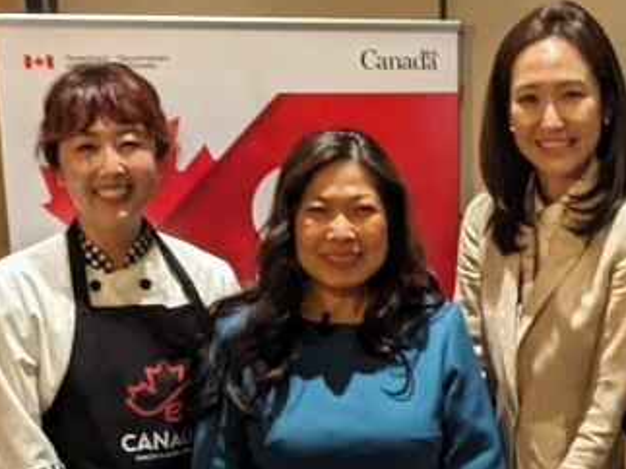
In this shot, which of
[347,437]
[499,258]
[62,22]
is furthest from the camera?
[62,22]

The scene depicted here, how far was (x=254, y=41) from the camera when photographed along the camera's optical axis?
276 cm

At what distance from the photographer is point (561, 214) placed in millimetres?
1873

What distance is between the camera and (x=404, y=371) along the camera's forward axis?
5.63 ft

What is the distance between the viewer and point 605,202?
1.82 m

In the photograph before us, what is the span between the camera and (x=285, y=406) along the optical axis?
1.70 m

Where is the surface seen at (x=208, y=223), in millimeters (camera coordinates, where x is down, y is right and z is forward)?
(-29, -298, 2806)

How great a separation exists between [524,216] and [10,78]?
142 centimetres

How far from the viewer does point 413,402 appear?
1689mm

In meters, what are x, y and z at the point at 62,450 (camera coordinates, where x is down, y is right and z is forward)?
(0.41, -0.47, 1.84)

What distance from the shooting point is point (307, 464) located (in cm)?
166

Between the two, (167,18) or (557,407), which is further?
(167,18)

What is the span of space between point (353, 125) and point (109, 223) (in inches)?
46.3

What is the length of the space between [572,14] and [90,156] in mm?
944

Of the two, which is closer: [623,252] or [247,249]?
[623,252]

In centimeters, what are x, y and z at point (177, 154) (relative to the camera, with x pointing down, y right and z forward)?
(-22, -37, 274)

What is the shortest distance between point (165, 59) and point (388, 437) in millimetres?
1427

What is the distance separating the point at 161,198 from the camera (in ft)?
9.06

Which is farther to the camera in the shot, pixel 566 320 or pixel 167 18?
pixel 167 18

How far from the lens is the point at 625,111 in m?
1.84

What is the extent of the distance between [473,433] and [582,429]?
8.6 inches

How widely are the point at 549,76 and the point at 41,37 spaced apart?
141cm

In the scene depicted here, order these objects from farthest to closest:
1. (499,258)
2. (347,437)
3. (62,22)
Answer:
(62,22), (499,258), (347,437)
